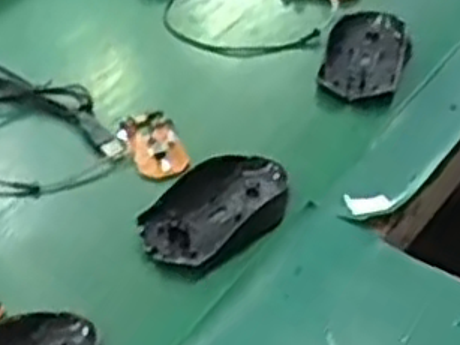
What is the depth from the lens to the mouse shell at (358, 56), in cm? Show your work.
Edges: (323, 57), (410, 56)
Physical span parallel to the image plane ≈ 7.2 cm
Span in the image = √((410 - 323)² + (57 - 56)²) = 87 px
Focal length ≈ 900 px
Depth = focal length × physical span / span in the image = 900 × 7.2 / 87 = 74.5 cm
